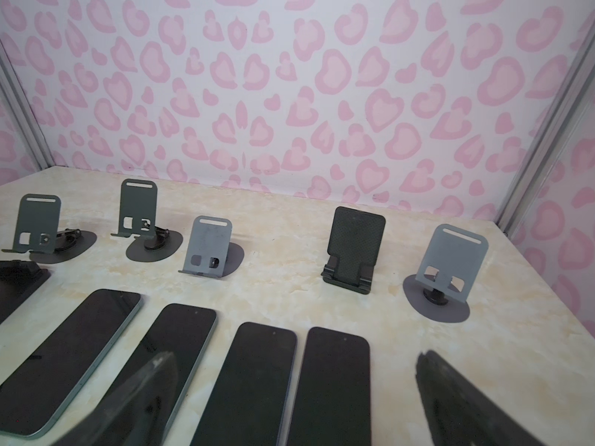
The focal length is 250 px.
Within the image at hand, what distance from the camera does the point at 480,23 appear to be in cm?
42.3

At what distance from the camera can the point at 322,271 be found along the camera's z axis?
1.202 feet

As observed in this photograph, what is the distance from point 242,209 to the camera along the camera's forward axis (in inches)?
20.99

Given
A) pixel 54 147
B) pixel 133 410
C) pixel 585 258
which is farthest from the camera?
pixel 54 147

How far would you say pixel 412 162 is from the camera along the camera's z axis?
545 millimetres

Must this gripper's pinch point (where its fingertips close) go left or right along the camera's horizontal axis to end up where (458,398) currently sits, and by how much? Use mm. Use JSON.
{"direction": "right", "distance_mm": 49}

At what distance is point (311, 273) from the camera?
387mm

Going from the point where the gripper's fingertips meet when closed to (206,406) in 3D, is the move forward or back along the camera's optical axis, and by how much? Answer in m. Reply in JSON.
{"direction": "forward", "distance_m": 0.133}

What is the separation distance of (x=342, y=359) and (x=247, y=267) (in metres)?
0.19

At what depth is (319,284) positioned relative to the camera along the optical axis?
369 millimetres

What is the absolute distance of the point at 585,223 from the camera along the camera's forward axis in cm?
40.5

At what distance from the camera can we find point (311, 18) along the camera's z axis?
1.515 feet

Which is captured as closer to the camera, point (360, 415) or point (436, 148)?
point (360, 415)

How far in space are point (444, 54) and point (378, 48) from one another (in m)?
0.12

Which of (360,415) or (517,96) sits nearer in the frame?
(360,415)

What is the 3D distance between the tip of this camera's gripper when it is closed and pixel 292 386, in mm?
190

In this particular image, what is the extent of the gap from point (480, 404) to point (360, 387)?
20.9 cm

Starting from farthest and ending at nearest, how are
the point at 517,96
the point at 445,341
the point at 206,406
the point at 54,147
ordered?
the point at 54,147, the point at 517,96, the point at 445,341, the point at 206,406

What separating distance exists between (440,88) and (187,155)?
57.7 cm

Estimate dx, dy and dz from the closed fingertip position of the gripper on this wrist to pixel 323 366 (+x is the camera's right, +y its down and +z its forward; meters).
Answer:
(0.030, 0.090, 0.168)

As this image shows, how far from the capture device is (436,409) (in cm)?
8.3

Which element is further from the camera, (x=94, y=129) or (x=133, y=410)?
(x=94, y=129)

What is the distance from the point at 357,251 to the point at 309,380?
164mm

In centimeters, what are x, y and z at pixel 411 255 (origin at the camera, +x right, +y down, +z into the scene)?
(19.6, 5.3, 43.3)

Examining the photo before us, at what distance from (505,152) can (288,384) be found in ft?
1.87

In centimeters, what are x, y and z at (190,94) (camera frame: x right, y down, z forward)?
(-24.1, -27.2, 56.3)

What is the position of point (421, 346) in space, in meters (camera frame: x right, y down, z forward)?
(0.147, 0.137, 0.298)
